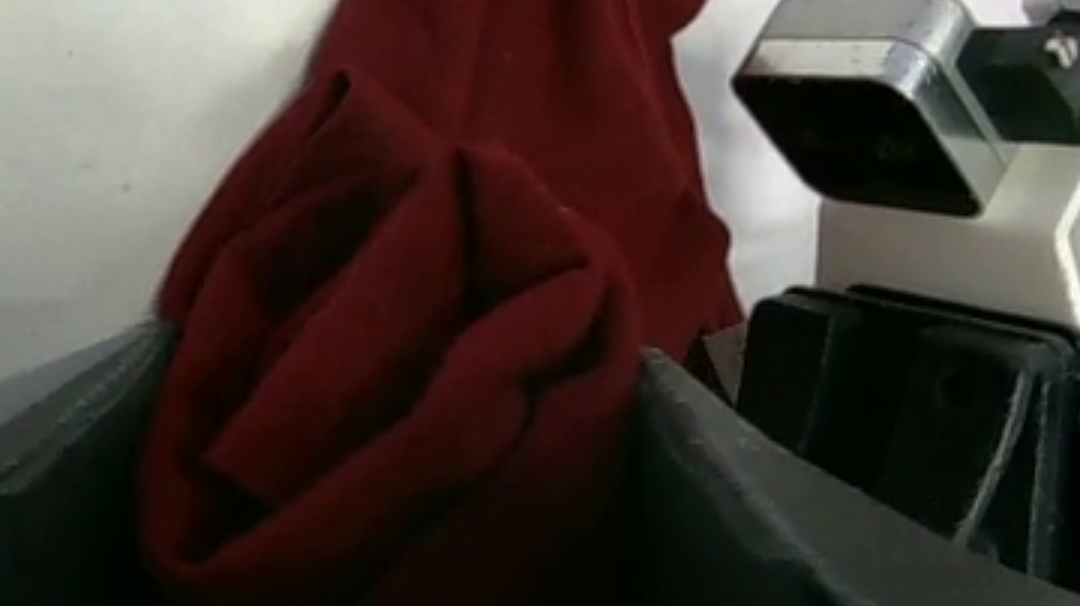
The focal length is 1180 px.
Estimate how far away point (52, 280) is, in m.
0.141
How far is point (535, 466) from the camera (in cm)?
12.7
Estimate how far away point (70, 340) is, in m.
0.143
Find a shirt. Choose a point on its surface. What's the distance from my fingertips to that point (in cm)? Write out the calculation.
Where the fingertips would meet: at (395, 366), depth ≈ 14.9 cm
Shirt: at (478, 103), depth ≈ 18.6 cm
Ahead = object depth - fingertip depth = 18.6 - 14.9 = 3.7 cm
Right of the fingertips ≈ 1.2 cm
Down from the fingertips ≈ -3.7 cm
Straight-line distance = √(ahead² + right² + down²) = √(3.7² + 1.2² + (-3.7)²) = 5.4 cm
